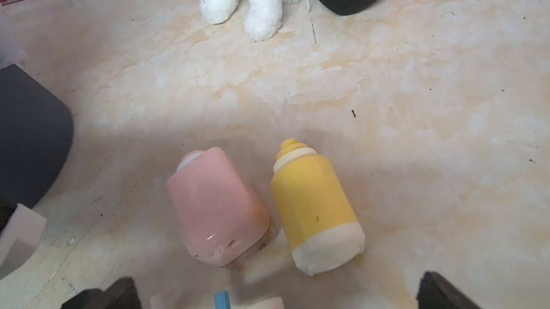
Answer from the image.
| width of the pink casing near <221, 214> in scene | 57mm |
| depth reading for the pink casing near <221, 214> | 205mm |
